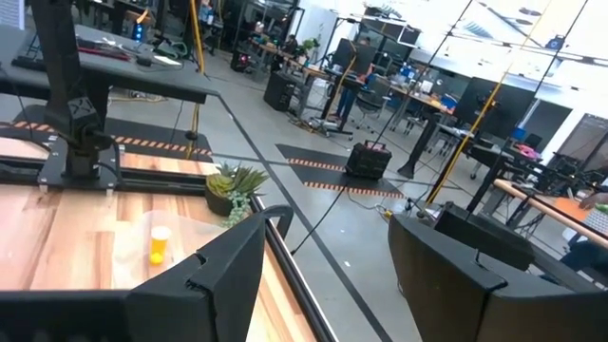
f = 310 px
<question>What is the depth value of the surface at 102,246 (m)? Round it. Number only.</question>
<answer>0.5</answer>
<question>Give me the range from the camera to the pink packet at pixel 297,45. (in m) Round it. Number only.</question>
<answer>not in view</answer>
<question>Find a potted plant. Give the pixel, then the depth in m.</question>
<answer>233,186, 0.7 m</answer>
